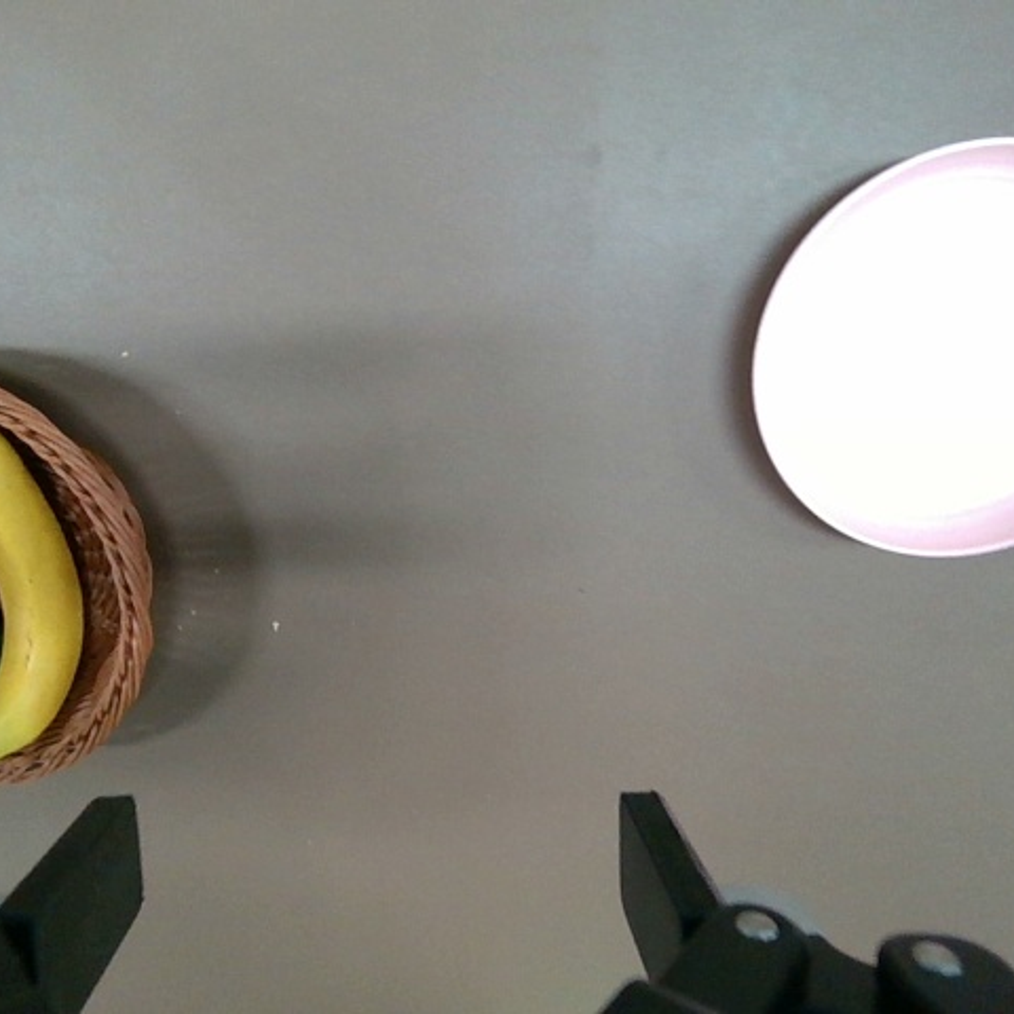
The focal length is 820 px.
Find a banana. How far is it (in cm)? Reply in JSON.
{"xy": [13, 522], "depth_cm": 42.5}
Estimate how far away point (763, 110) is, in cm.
38.6
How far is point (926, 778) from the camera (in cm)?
47.5
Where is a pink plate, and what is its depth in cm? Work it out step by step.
Position in the image: (928, 358)
Endpoints: (928, 153), (928, 554)
Span in the image = 554 - 153 = 401 px
True span ~ 19.3 cm
Depth = focal length * true span / span in the image = 820 * 19.3 / 401 = 39.5 cm
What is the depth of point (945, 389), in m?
0.41
